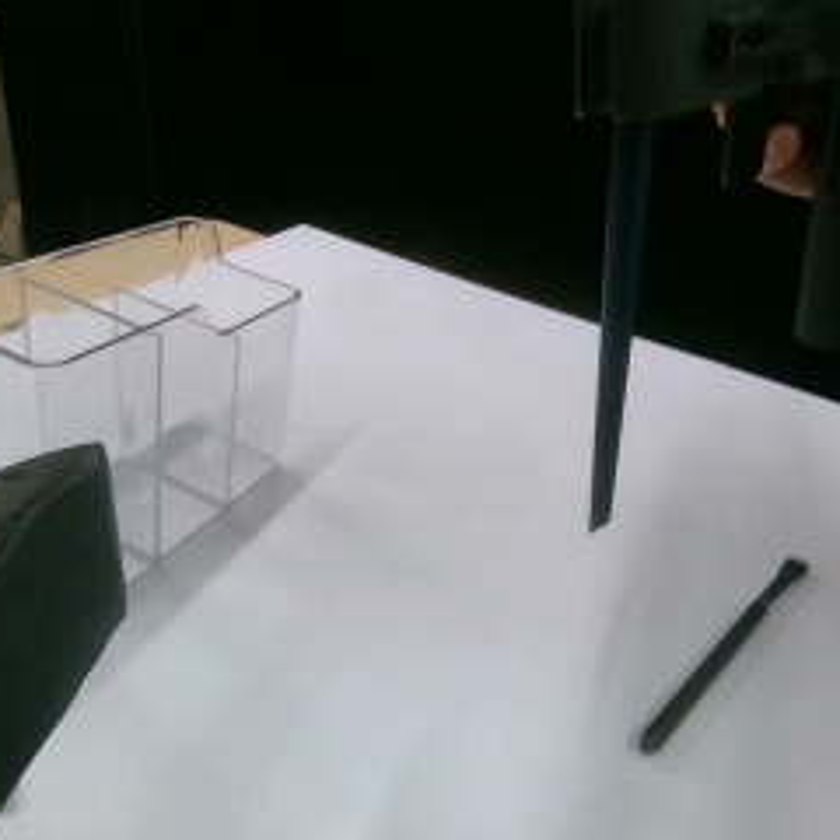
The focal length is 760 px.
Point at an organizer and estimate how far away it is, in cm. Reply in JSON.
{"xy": [117, 341], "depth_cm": 21.6}
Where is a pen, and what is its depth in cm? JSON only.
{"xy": [663, 726], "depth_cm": 25.6}
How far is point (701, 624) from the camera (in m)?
0.310
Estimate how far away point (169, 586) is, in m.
0.274
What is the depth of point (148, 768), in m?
0.214
